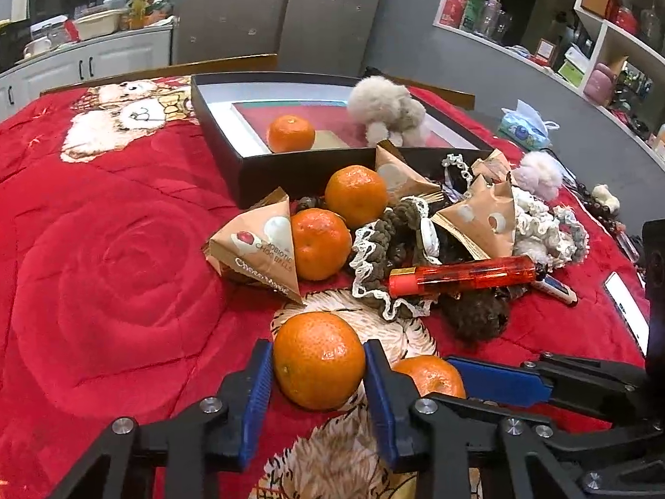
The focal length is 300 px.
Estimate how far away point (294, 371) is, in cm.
10.3
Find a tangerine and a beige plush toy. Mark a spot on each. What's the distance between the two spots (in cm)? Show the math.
Tangerine: pixel (319, 359), depth: about 10.1 cm
Beige plush toy: pixel (385, 108), depth: about 25.3 cm
Offset across the image: about 19.7 cm
Depth offset = 25.3 - 10.1 = 15.2 cm
Total distance = sqrt(offset across the image^2 + depth offset^2) = sqrt(19.7^2 + 15.2^2) = 24.9 cm
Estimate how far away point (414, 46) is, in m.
1.024
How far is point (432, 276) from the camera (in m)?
0.146
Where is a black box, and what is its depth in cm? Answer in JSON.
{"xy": [235, 157], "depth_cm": 16.6}
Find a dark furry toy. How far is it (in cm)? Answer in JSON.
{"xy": [475, 310], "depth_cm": 13.7}
